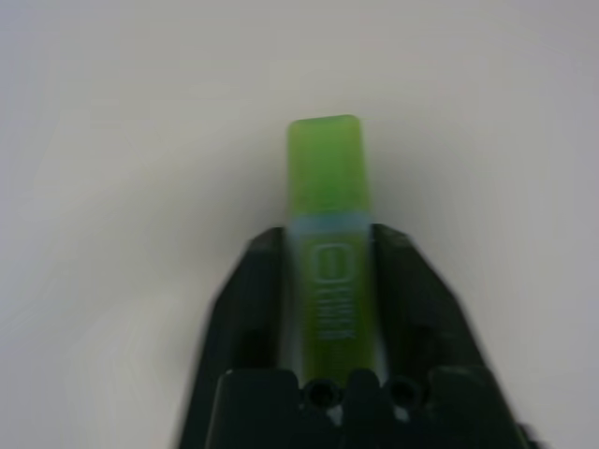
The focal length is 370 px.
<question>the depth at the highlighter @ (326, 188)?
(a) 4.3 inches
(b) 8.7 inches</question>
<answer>a</answer>
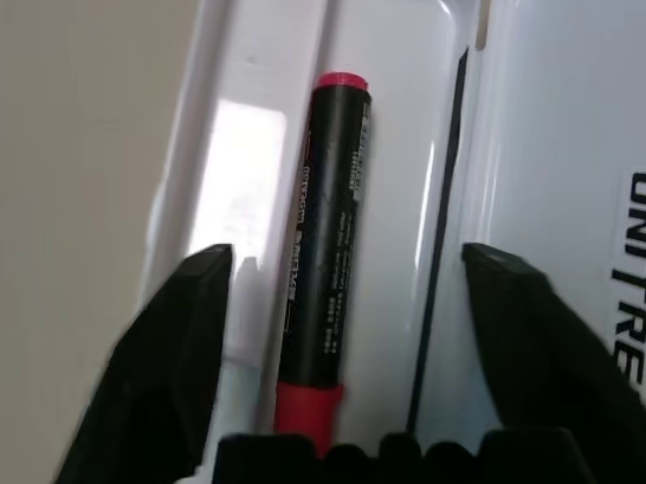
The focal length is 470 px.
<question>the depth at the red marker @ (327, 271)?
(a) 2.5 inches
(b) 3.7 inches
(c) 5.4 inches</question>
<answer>c</answer>
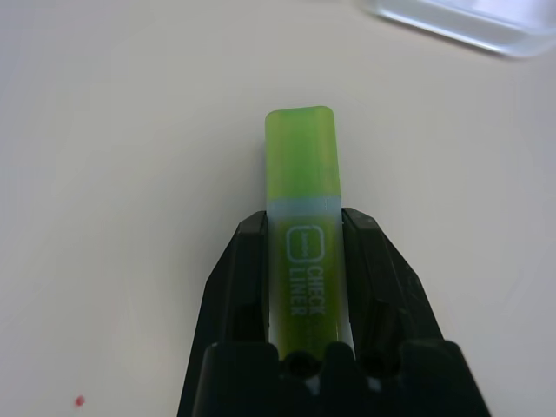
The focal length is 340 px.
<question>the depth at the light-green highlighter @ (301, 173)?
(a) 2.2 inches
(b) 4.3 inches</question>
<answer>b</answer>
